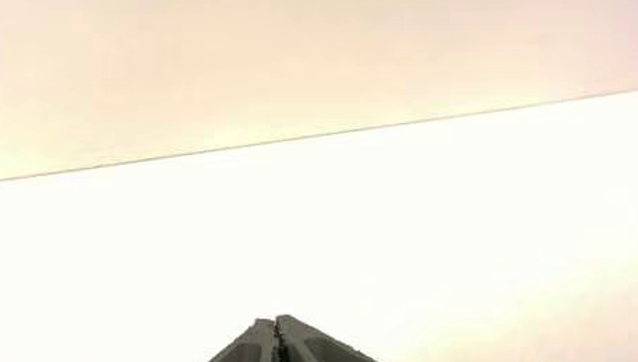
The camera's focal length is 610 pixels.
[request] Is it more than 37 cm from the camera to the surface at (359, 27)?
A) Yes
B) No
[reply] A
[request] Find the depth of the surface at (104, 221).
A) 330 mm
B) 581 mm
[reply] B
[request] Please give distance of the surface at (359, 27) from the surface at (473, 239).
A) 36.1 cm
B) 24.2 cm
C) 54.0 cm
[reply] B
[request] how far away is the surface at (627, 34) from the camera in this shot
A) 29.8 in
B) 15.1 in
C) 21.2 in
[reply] A
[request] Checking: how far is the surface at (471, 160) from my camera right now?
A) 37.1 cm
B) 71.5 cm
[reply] B
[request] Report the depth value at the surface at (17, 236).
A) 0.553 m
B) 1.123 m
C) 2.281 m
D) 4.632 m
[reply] A
